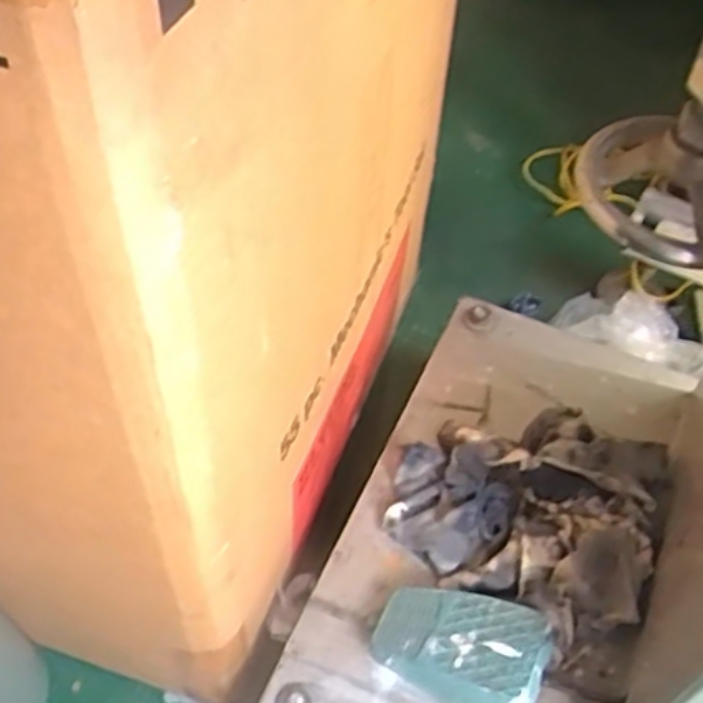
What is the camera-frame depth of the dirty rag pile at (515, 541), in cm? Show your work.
Opposite edges: (381, 526), (661, 526)
True size across the line of sight ≈ 20.3 cm
Size in the image = 661 − 381 = 280 px
Focal length ≈ 870 px
Depth = focal length × true size / size in the image = 870 × 20.3 / 280 = 63.1 cm
